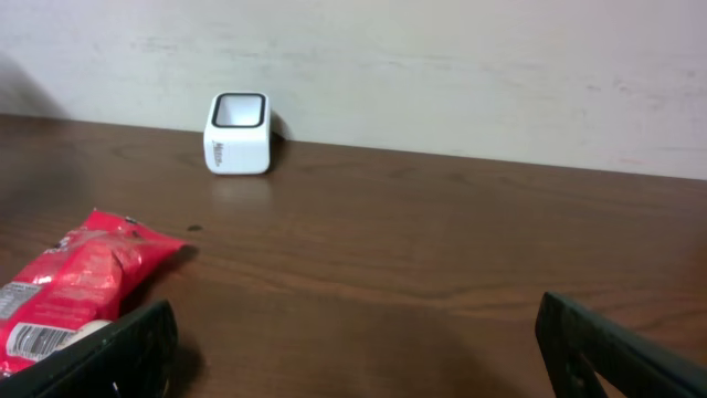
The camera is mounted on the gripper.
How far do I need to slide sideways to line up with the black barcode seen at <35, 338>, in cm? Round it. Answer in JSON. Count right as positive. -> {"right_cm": -21}
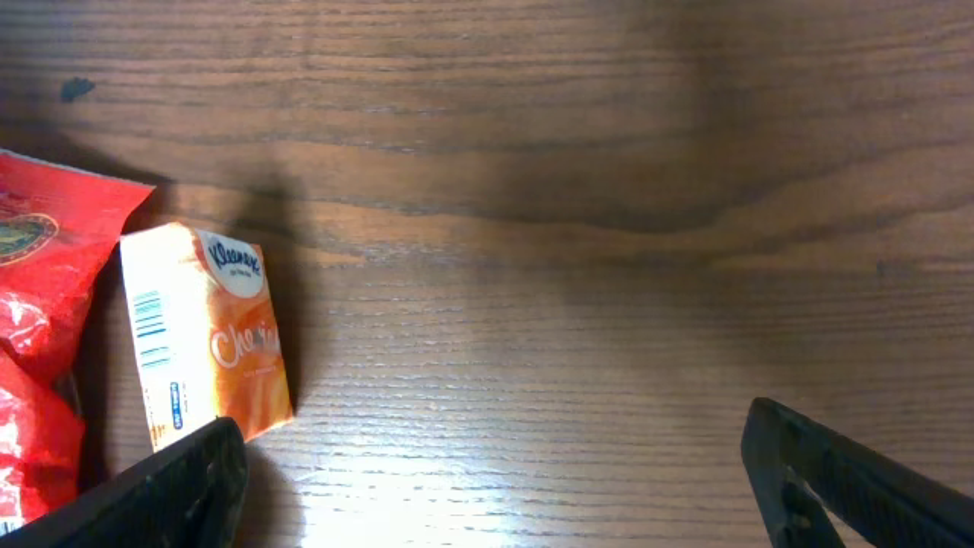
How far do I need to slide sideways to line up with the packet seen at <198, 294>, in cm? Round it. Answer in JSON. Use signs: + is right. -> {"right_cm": -9}
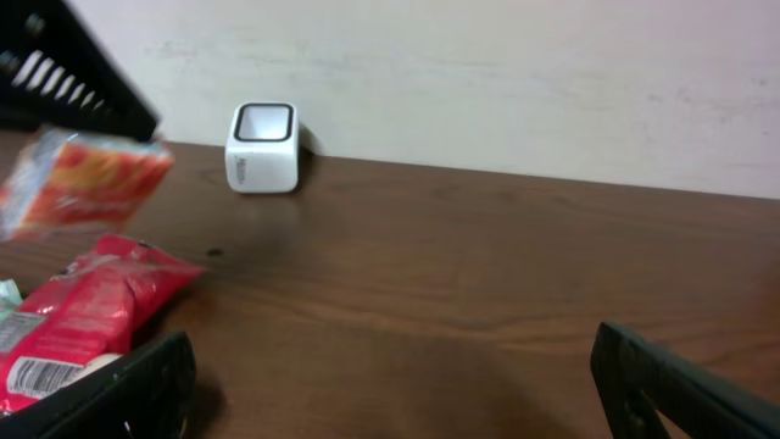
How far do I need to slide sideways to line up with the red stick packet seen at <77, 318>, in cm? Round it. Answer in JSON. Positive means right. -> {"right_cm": -21}
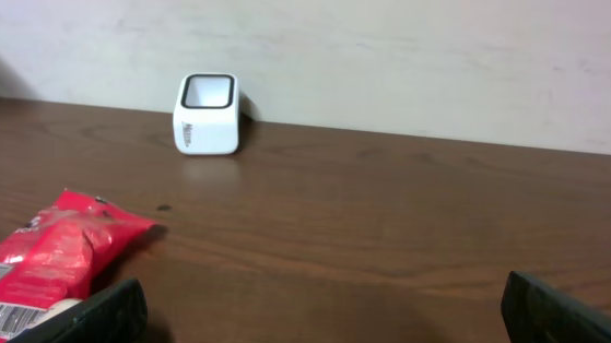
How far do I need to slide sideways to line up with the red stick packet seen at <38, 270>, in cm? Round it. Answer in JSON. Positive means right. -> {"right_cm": -21}
